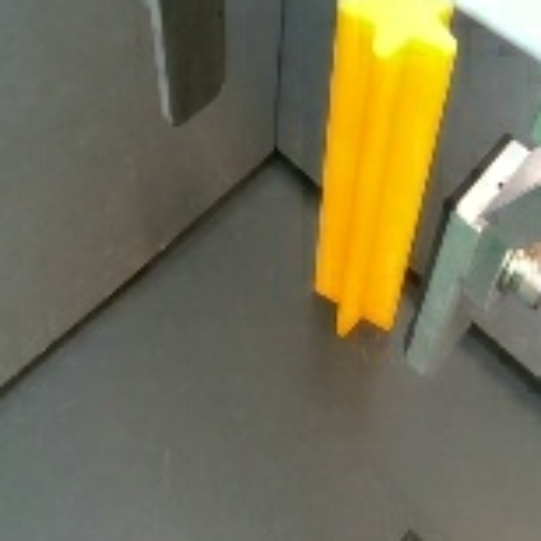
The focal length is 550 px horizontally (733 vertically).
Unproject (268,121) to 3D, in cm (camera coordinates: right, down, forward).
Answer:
(-0.1, -8.2, 41.2)

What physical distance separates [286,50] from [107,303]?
192 millimetres

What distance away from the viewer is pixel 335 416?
317mm

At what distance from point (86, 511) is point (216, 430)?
7.7 cm

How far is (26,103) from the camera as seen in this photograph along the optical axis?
0.322 meters

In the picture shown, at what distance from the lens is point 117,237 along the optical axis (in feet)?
1.148

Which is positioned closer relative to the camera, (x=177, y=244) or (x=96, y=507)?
(x=96, y=507)

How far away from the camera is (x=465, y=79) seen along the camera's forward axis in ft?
1.145

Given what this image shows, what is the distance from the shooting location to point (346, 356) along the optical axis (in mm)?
337

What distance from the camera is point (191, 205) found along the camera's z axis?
0.378m

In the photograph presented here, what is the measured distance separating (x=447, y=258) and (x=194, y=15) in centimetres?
7.2

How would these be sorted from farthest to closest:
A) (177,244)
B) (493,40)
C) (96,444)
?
(177,244), (493,40), (96,444)

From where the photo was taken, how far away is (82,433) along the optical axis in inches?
12.16

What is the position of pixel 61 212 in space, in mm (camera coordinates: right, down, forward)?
(-126, -26, 332)

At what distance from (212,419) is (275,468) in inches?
1.69

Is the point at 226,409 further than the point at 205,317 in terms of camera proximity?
No

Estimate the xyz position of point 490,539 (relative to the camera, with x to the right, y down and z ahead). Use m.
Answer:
(0.115, 0.105, 0.282)

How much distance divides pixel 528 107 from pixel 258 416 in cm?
21.0

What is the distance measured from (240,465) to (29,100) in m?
0.200

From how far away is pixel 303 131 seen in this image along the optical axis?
40.5 centimetres

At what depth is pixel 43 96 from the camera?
0.327 meters

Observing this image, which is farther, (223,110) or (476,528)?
(223,110)

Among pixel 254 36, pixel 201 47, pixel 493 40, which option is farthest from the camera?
pixel 254 36
